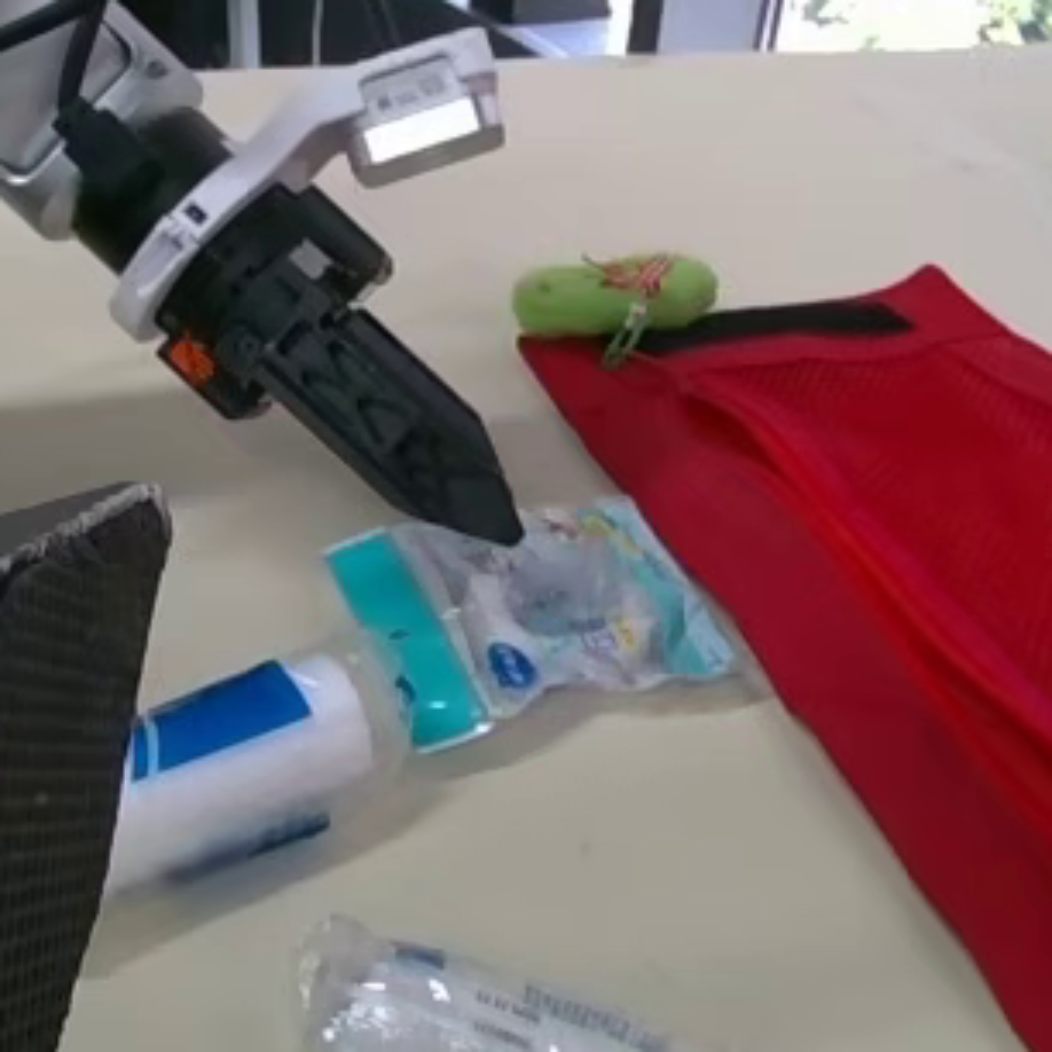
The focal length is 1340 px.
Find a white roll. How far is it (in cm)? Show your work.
Position in the image: (242, 764)
Endpoints: (209, 687), (264, 850)
Apparent size = √((264 − 209)² + (850 − 687)²) = 172 px
Actual size ≈ 3.7 cm
Distance from the camera = focal length × actual size ÷ apparent size = 1340 × 3.7 ÷ 172 = 28.8 cm
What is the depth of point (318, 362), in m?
0.348
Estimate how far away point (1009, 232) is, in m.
0.599
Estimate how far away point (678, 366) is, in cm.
45.8
